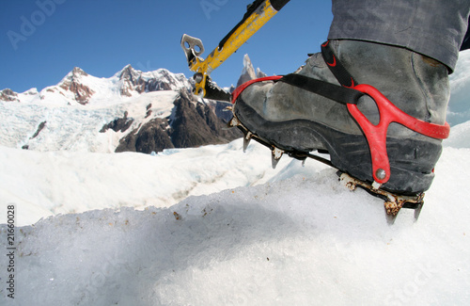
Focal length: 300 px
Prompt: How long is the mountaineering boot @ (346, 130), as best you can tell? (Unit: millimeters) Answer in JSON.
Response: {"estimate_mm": 289}

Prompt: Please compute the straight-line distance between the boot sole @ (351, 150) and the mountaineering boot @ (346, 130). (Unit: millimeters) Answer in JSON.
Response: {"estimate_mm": 30}

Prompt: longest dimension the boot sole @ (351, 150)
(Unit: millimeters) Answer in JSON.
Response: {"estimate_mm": 291}

